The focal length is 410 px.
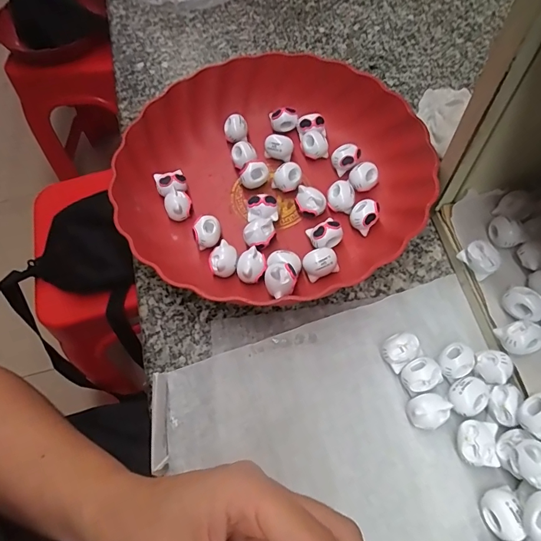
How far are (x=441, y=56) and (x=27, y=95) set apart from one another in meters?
1.079

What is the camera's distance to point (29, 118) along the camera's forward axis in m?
1.190

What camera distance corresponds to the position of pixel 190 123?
1.268 ft

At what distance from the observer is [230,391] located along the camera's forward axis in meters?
0.278

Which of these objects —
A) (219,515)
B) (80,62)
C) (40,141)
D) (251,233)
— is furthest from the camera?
(40,141)

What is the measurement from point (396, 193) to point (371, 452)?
8.01 inches

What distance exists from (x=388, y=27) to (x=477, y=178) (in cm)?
29.5

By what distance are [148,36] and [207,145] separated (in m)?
0.229

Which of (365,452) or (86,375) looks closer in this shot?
(365,452)

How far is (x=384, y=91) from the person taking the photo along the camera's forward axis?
0.353 meters

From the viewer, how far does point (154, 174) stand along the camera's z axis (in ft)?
1.168

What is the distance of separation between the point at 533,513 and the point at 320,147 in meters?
0.299

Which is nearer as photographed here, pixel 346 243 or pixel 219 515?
pixel 219 515

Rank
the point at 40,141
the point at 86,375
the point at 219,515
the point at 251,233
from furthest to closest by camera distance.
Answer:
1. the point at 40,141
2. the point at 86,375
3. the point at 251,233
4. the point at 219,515

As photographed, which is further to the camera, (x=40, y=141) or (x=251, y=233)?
(x=40, y=141)

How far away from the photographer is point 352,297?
31.3 centimetres

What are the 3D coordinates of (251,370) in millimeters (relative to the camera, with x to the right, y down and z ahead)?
(-13, 69, 282)

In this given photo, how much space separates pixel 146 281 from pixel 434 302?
22.5cm

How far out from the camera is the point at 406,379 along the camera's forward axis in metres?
0.265

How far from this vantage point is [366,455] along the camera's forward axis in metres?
0.257

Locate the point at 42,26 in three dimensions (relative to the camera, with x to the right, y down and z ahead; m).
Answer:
(-0.567, -0.607, 1.014)

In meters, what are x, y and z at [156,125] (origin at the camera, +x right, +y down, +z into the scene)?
(-0.103, -0.130, 0.367)

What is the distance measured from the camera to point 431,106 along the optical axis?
15.80 inches
